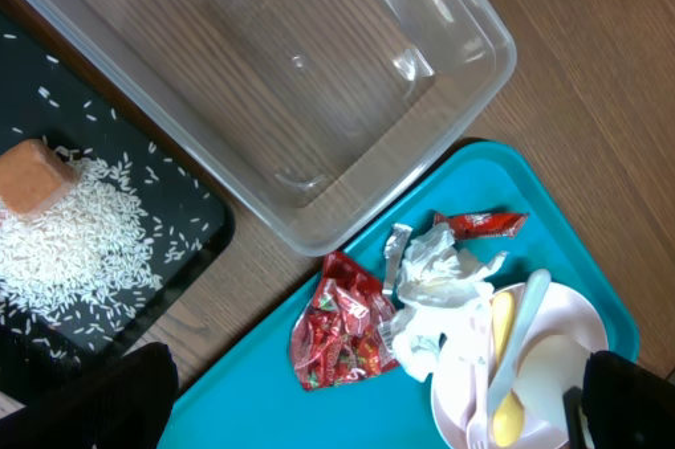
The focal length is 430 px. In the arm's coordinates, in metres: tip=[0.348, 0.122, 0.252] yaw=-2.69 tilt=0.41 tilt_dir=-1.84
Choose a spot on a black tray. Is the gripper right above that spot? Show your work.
Black tray: at (5, 68)
Spot straight below the gripper: (300, 227)
Offset right in the image ≈ -0.179 m
Offset up in the image ≈ 0.098 m
Image right, in the arm's axes = (cos(yaw), sin(yaw)) = (cos(-2.69), sin(-2.69)) = (-0.900, -0.436)
Image up, in the arm's axes = (-sin(yaw), cos(yaw)) = (0.436, -0.900)
Move = offset right × image right + offset up × image up = -0.179 × (-0.900, -0.436) + 0.098 × (0.436, -0.900) = (0.204, -0.010) m
Target = tip + move = (0.348, 0.122) + (0.204, -0.010) = (0.552, 0.112) m
Length of the move = √(0.204² + (-0.010)²) = 0.204 m
Lined up (within 0.02 m)? 0.204 ≥ 0.02, so no
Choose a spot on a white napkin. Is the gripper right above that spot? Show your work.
White napkin: at (442, 288)
Spot straight below the gripper: (300, 227)
Offset right in the image ≈ 0.110 m
Offset up in the image ≈ -0.058 m
Image right, in the arm's axes = (cos(yaw), sin(yaw)) = (cos(-2.69), sin(-2.69)) = (-0.900, -0.436)
Image up, in the arm's axes = (-sin(yaw), cos(yaw)) = (0.436, -0.900)
Move = offset right × image right + offset up × image up = 0.110 × (-0.900, -0.436) + (-0.058) × (0.436, -0.900) = (-0.124, 0.004) m
Target = tip + move = (0.348, 0.122) + (-0.124, 0.004) = (0.224, 0.126) m
Length of the move = √((-0.124)² + 0.004²) = 0.124 m
Lined up (within 0.02 m)? 0.124 ≥ 0.02, so no
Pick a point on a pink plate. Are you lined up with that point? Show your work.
Pink plate: at (566, 317)
Spot straight below the gripper: (300, 227)
Offset right in the image ≈ 0.253 m
Offset up in the image ≈ -0.108 m
Image right, in the arm's axes = (cos(yaw), sin(yaw)) = (cos(-2.69), sin(-2.69)) = (-0.900, -0.436)
Image up, in the arm's axes = (-sin(yaw), cos(yaw)) = (0.436, -0.900)
Move = offset right × image right + offset up × image up = 0.253 × (-0.900, -0.436) + (-0.108) × (0.436, -0.900) = (-0.275, -0.013) m
Target = tip + move = (0.348, 0.122) + (-0.275, -0.013) = (0.073, 0.109) m
Length of the move = √((-0.275)² + (-0.013)²) = 0.275 m
Lined up (within 0.02 m)? 0.275 ≥ 0.02, so no
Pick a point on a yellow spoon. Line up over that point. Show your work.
Yellow spoon: at (507, 420)
Spot straight below the gripper: (300, 227)
Offset right in the image ≈ 0.199 m
Offset up in the image ≈ -0.210 m
Image right, in the arm's axes = (cos(yaw), sin(yaw)) = (cos(-2.69), sin(-2.69)) = (-0.900, -0.436)
Image up, in the arm's axes = (-sin(yaw), cos(yaw)) = (0.436, -0.900)
Move = offset right × image right + offset up × image up = 0.199 × (-0.900, -0.436) + (-0.210) × (0.436, -0.900) = (-0.271, 0.102) m
Target = tip + move = (0.348, 0.122) + (-0.271, 0.102) = (0.077, 0.224) m
Length of the move = √((-0.271)² + 0.102²) = 0.290 m
Already lined up (within 0.02 m)? 0.290 ≥ 0.02, so no
